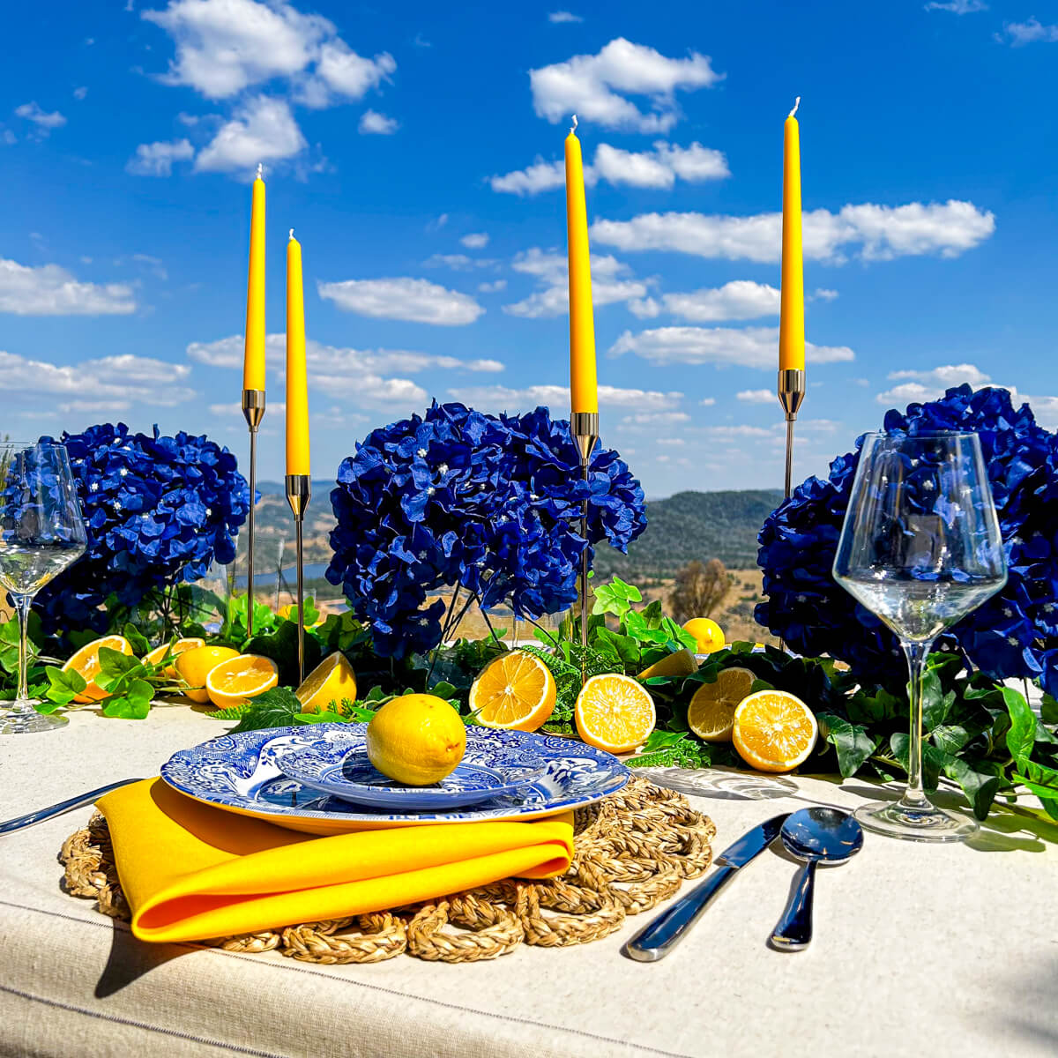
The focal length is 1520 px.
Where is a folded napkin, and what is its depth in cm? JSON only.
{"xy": [298, 868], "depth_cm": 75.8}
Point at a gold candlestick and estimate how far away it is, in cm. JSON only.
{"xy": [584, 448], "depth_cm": 119.6}
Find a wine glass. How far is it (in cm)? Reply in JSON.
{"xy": [920, 577], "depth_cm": 91.1}
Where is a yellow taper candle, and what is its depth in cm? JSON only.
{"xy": [578, 284], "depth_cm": 122.1}
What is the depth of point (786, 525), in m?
1.12
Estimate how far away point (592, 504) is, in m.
1.22
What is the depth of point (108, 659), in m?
1.33
